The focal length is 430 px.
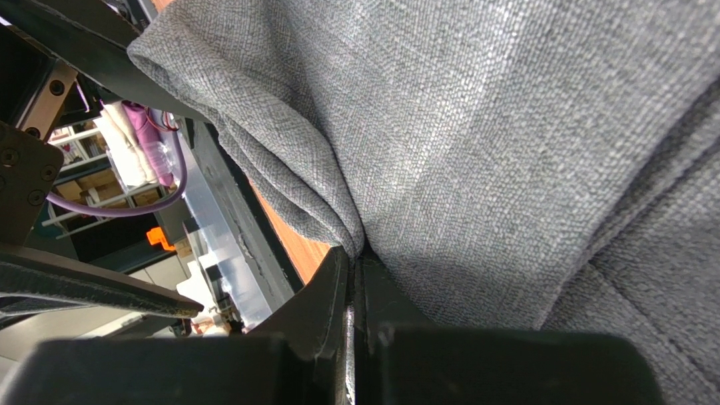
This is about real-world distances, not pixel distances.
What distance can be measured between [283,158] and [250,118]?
0.015 m

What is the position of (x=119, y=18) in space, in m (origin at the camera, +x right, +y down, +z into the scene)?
(-0.070, -0.053, 0.122)

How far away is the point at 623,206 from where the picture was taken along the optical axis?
6.7 centimetres

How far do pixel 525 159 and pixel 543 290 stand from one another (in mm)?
26

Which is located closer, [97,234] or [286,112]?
[286,112]

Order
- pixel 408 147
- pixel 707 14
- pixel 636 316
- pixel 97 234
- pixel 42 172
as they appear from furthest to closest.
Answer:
pixel 97 234 → pixel 42 172 → pixel 408 147 → pixel 636 316 → pixel 707 14

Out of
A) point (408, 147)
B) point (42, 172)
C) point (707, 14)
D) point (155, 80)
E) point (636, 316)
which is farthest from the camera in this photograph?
point (42, 172)

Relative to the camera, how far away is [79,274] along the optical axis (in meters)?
0.113

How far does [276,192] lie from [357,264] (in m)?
0.040

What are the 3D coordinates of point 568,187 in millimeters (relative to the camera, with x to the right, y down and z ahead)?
(35, -2, 72)

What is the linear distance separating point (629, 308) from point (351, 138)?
0.260 feet

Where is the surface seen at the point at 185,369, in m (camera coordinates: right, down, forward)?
(-0.013, 0.013, 0.032)

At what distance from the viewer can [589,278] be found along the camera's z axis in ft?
0.259

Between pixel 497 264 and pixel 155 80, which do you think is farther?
pixel 155 80

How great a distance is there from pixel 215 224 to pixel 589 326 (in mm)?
535

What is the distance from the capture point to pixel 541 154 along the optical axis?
0.245 feet

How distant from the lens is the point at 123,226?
4108mm

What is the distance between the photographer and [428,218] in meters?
0.106

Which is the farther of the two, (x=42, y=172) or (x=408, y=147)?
(x=42, y=172)

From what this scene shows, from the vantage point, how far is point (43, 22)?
11.9cm

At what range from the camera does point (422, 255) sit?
0.113 metres

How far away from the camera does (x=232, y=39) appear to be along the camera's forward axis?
0.436 feet
